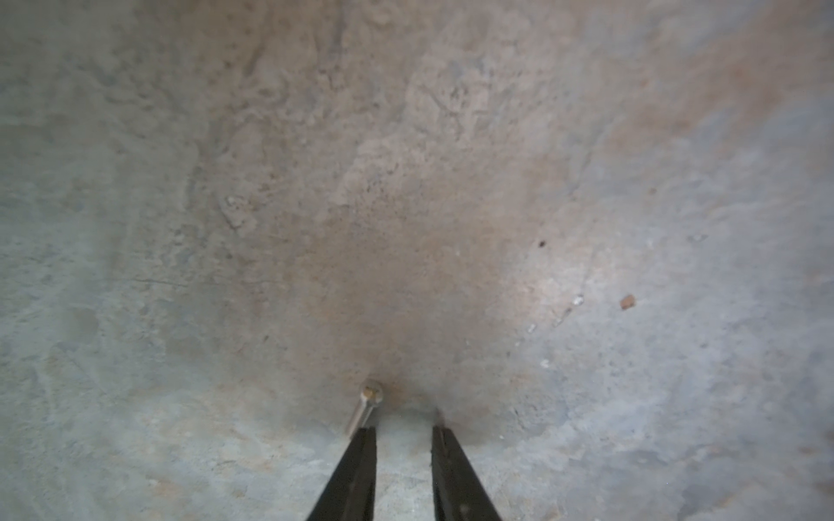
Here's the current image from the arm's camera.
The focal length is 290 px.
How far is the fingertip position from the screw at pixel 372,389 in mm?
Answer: The straight-line distance between the gripper tips and the screw at pixel 372,389 is 20 mm.
